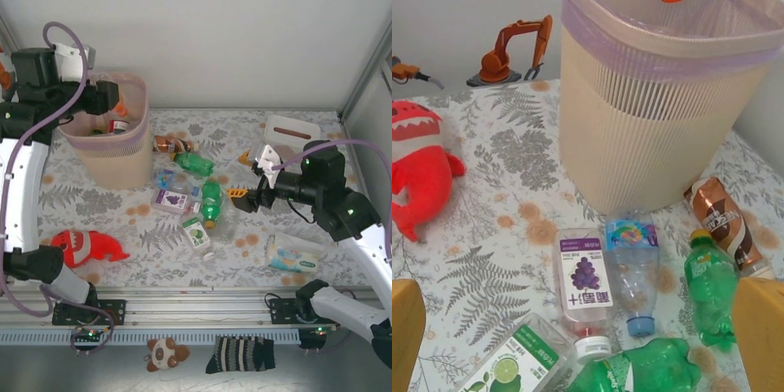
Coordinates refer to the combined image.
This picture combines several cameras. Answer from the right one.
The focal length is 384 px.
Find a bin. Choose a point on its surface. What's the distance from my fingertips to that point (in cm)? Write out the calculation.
Where the fingertips would meet: pixel (578, 297), depth ≈ 9.4 cm
Bin: pixel (673, 120), depth ≈ 44.3 cm
Ahead = object depth - fingertip depth = 44.3 - 9.4 = 34.9 cm
Right of the fingertips ≈ 11.1 cm
Down from the fingertips ≈ -7.8 cm
Straight-line distance = √(ahead² + right² + down²) = √(34.9² + 11.1² + (-7.8)²) = 37.4 cm
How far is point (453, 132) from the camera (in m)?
0.668
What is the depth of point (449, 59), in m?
0.786
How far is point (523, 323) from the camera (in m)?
0.406
